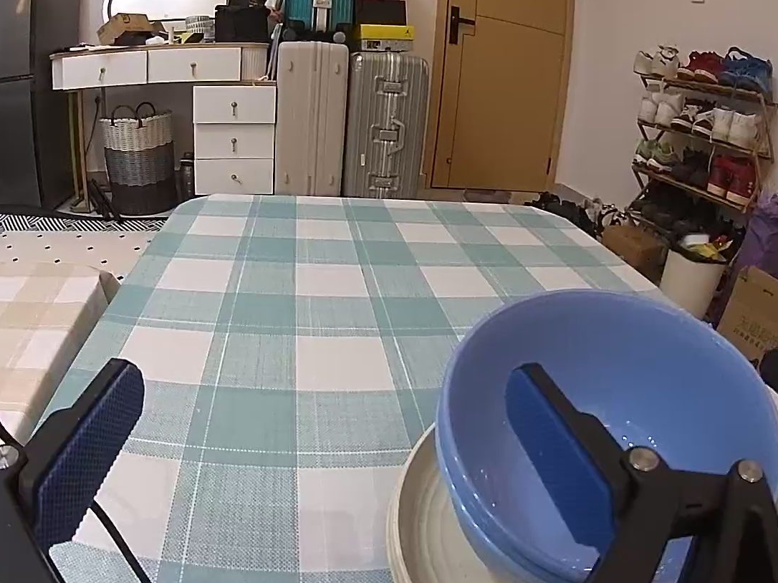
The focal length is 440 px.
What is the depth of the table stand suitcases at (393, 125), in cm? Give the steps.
True size ≈ 44.1 cm
Edge pixels: (346, 122), (426, 128)
Apparent size = sqrt((426 - 346)^2 + (128 - 122)^2) = 80 px
Depth = focal length * true size / apparent size = 440 * 44.1 / 80 = 242.6 cm
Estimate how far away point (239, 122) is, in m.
2.203
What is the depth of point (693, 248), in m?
1.304
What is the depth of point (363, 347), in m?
0.456
